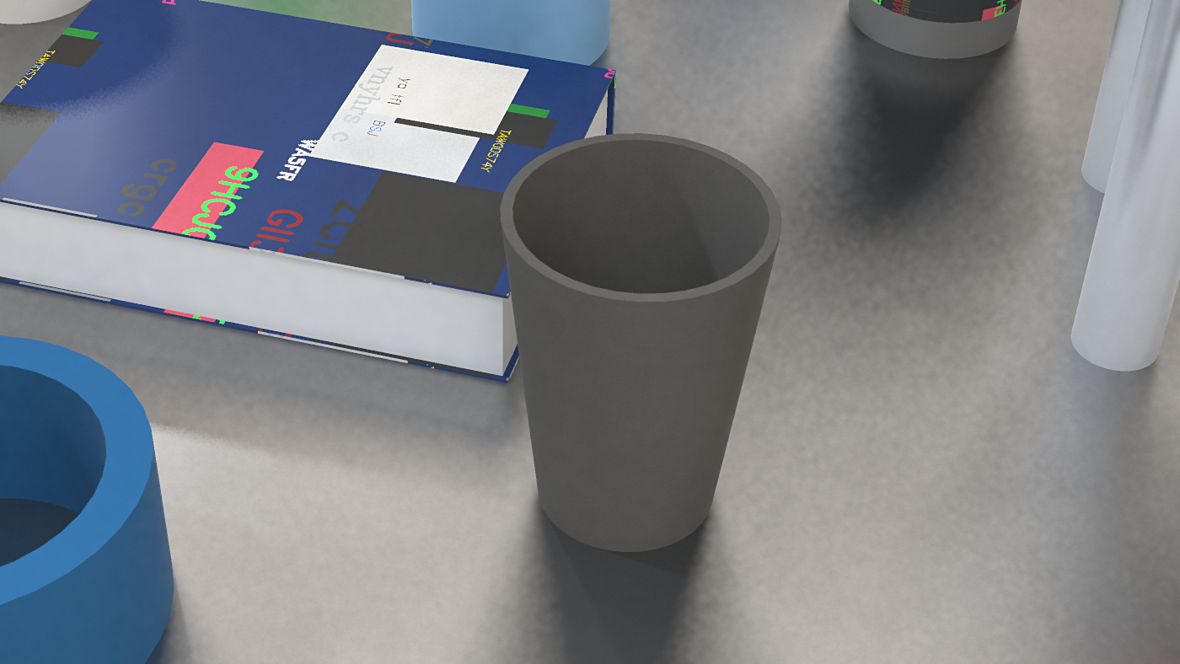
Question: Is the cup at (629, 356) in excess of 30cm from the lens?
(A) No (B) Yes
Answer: B

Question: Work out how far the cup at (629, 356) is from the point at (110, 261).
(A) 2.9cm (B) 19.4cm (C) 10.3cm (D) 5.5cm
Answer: B

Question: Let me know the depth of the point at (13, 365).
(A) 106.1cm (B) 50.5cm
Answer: B

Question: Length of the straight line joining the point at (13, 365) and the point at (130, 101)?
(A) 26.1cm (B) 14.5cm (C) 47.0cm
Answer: B

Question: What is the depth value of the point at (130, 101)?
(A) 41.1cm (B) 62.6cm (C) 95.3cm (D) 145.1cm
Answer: B

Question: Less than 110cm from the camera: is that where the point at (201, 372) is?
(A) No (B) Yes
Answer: B

